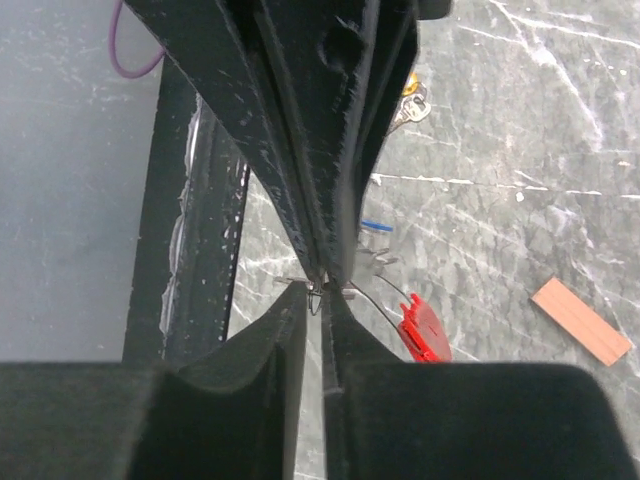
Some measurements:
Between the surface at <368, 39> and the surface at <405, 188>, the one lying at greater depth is the surface at <405, 188>.
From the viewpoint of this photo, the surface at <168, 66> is 47.4 centimetres away.
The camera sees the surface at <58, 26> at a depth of 52.8 centimetres.
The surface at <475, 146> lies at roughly 37.7 centimetres from the camera.
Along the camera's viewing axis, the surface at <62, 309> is 50.0 centimetres out.
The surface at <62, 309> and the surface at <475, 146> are 47.7 centimetres apart.
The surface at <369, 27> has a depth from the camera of 7.3 centimetres.
